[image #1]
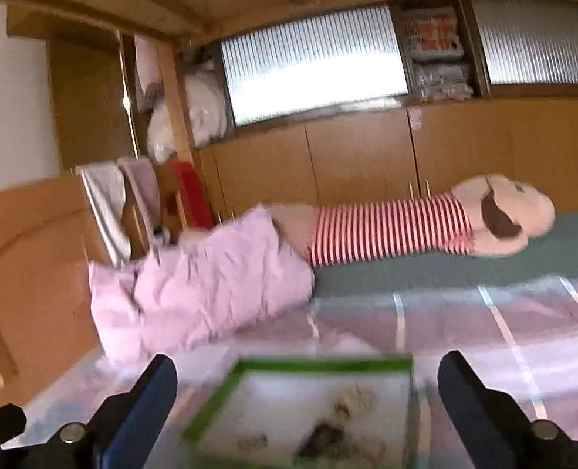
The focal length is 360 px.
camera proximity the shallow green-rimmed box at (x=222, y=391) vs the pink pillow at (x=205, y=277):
the shallow green-rimmed box
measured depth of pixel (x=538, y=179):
1129 mm
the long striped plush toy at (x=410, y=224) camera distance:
1071 mm
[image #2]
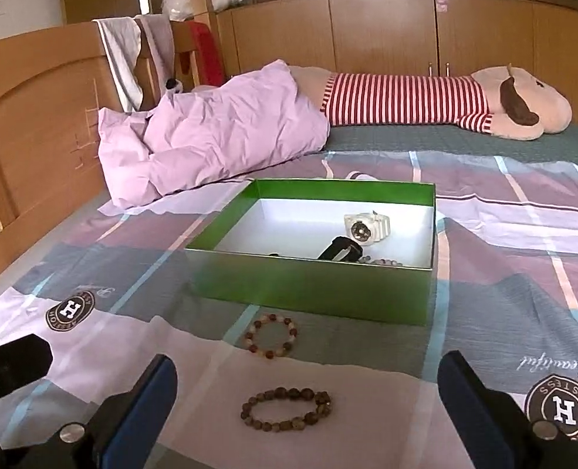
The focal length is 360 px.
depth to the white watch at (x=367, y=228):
466 mm
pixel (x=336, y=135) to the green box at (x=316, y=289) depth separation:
645 mm
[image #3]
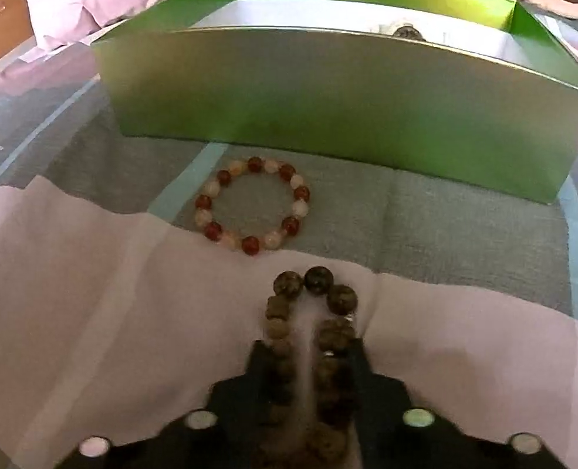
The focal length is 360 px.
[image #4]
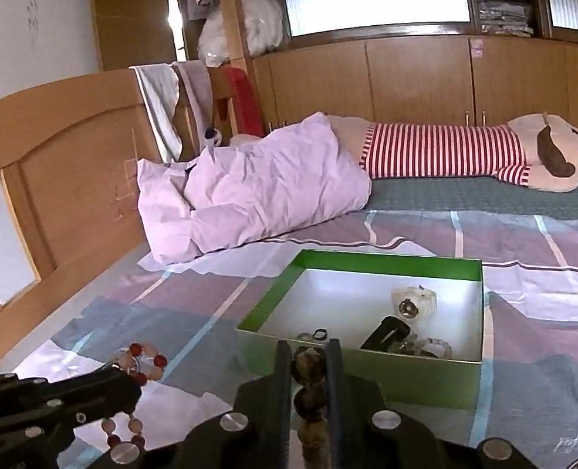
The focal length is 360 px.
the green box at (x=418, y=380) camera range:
319 mm
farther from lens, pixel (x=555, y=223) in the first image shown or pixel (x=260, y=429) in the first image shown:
pixel (x=555, y=223) in the first image shown
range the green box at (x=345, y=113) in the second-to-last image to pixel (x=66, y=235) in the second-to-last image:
156 mm
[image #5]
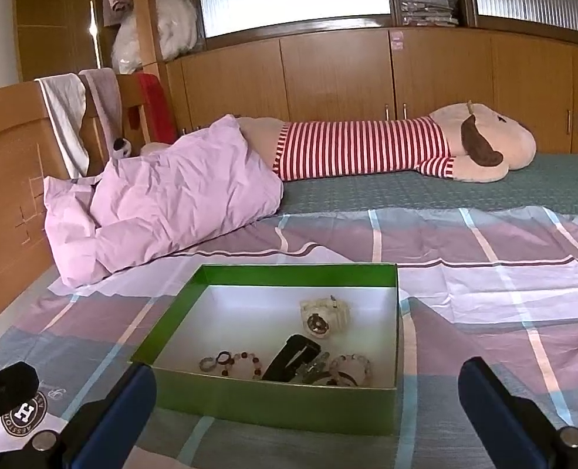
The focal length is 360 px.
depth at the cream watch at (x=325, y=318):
419 mm
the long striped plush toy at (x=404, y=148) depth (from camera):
998 mm
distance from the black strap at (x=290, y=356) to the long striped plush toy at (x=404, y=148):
805 mm
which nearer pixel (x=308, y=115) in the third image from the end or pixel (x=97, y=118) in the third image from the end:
pixel (x=308, y=115) in the third image from the end
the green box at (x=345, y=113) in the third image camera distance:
164 mm
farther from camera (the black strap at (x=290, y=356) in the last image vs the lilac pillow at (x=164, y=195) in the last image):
the lilac pillow
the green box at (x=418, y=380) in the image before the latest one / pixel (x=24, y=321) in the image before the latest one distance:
660 mm
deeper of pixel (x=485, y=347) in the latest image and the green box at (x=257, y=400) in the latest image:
pixel (x=485, y=347) in the latest image
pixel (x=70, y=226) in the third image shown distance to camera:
170 mm
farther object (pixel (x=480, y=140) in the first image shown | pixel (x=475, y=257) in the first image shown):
pixel (x=480, y=140) in the first image shown
